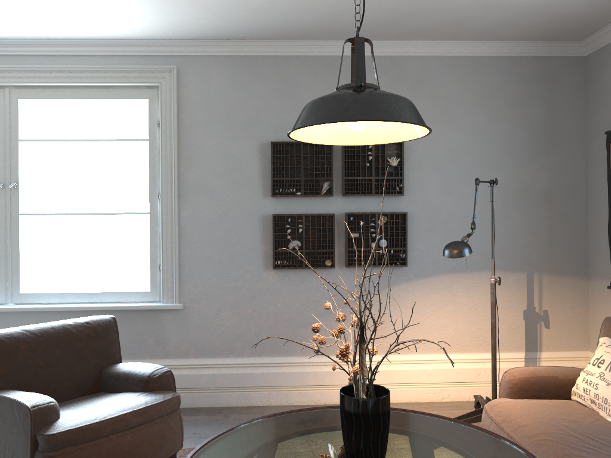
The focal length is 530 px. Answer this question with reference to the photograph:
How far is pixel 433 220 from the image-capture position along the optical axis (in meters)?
4.07

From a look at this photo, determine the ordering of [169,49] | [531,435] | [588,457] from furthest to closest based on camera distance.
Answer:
[169,49]
[531,435]
[588,457]

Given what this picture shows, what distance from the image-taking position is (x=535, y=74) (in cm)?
411

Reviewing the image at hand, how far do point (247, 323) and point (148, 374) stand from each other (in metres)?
1.17

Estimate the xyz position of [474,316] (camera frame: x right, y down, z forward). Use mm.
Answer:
(1300, 701, 4081)

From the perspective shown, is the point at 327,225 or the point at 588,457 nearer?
the point at 588,457

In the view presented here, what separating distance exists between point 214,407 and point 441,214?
7.40 feet

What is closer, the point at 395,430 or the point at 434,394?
the point at 395,430

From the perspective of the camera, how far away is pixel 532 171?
4.10 metres

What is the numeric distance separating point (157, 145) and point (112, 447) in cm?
228

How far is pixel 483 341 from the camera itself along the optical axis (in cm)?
408

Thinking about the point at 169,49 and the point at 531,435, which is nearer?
the point at 531,435

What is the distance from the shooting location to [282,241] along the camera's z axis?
401 centimetres

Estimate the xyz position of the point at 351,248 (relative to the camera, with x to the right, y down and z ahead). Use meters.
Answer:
(0.34, 0.17, 3.98)

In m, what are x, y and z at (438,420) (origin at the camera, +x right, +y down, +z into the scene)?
(0.59, 0.85, 2.32)

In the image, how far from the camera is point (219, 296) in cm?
401

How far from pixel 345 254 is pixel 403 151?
0.89 metres

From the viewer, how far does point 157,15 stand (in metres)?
3.47

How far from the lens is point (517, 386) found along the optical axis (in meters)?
2.83

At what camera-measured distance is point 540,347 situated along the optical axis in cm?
410

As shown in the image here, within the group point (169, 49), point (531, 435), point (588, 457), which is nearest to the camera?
point (588, 457)

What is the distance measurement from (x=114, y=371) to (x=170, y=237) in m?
1.16

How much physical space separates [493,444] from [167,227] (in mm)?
2734
